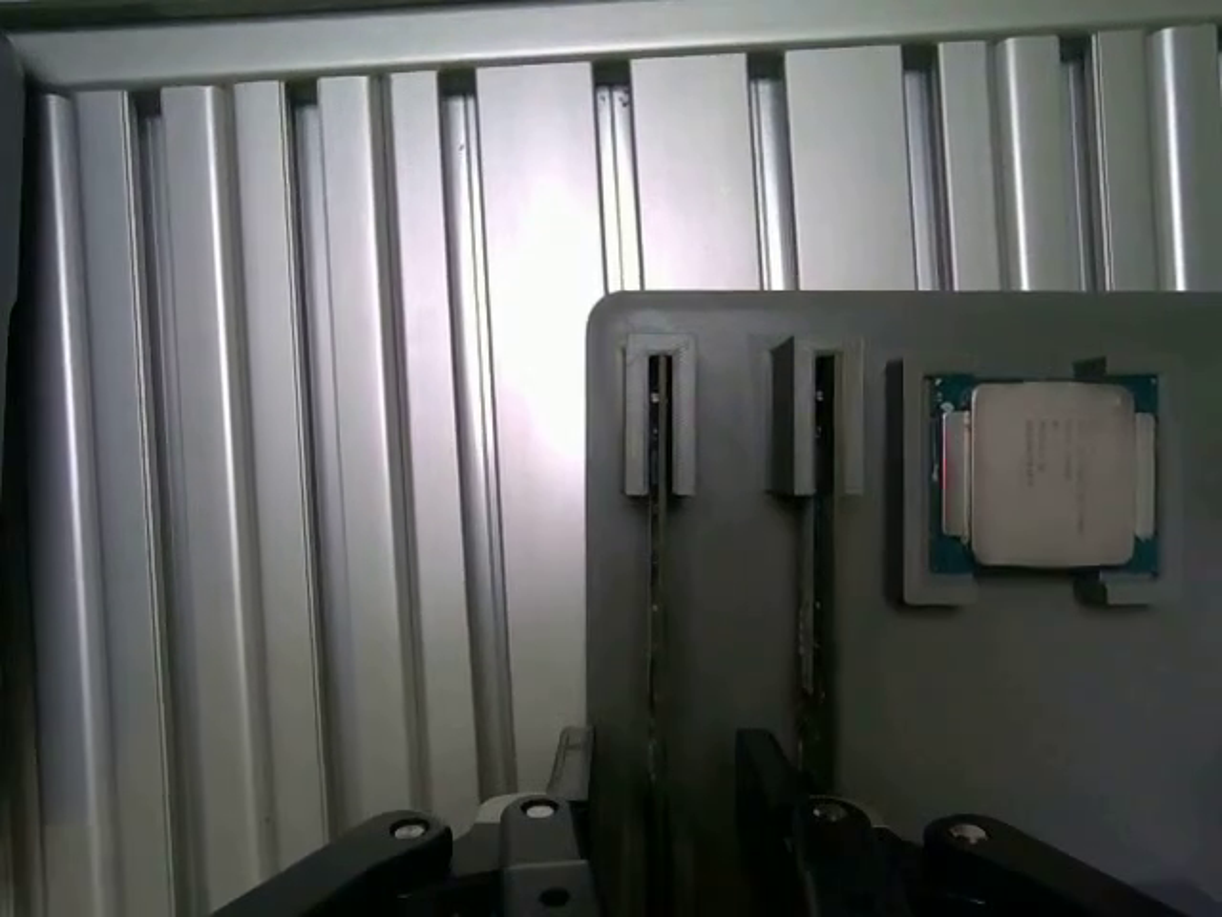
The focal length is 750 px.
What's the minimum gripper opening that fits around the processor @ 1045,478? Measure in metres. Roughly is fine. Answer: 0.05
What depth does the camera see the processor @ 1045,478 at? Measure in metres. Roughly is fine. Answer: 0.17
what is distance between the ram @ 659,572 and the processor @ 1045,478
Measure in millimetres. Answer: 90
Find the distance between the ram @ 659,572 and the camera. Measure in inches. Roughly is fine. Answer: 7
